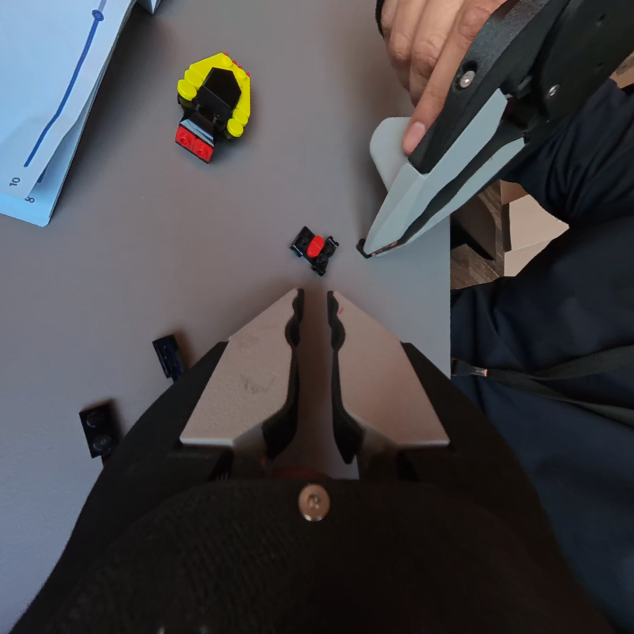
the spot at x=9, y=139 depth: 8.8 cm.
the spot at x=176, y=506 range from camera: 4.9 cm.
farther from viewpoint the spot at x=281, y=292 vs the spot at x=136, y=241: The spot at x=281, y=292.
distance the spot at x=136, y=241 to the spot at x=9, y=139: 4.5 cm.
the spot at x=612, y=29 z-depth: 10.7 cm.
